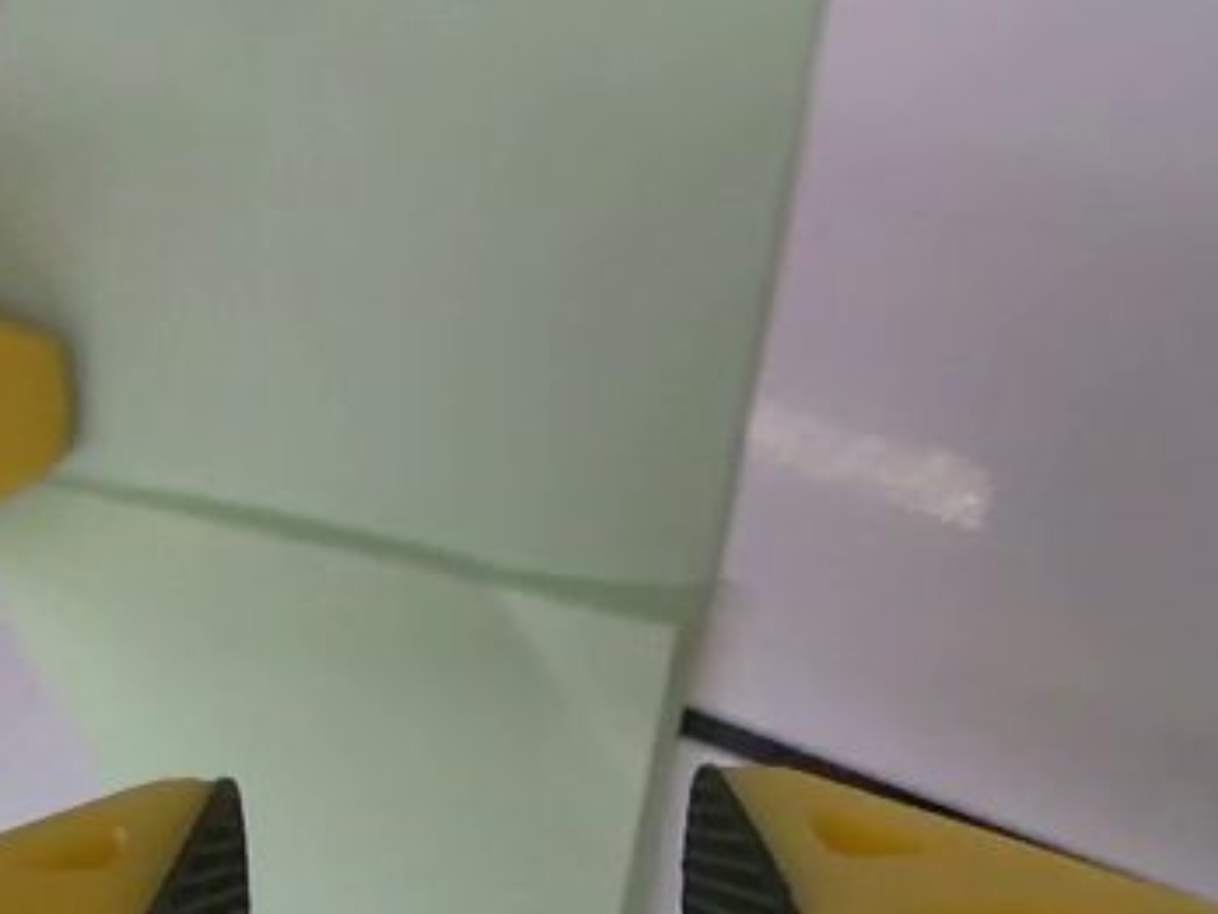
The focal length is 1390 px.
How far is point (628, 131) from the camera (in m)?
0.17
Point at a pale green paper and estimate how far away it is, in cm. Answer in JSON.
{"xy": [379, 155], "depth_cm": 17.4}
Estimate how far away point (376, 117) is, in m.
0.17
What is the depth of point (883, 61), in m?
0.16
